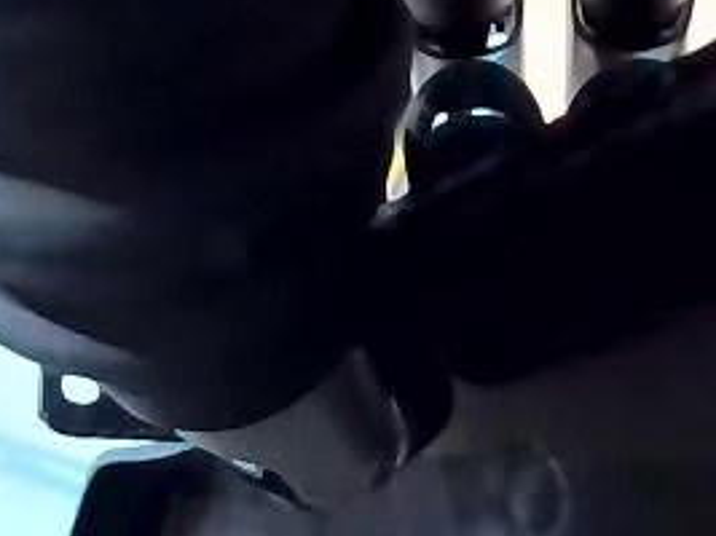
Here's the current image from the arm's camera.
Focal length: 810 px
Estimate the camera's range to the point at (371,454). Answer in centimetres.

approx. 9.4 cm

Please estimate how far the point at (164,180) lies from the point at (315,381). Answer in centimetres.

approx. 2.9 cm

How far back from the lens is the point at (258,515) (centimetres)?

approx. 16.9 cm

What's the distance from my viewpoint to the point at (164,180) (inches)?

approx. 2.2 in

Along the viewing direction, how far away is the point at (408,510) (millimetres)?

approx. 136 mm

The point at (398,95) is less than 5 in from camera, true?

yes

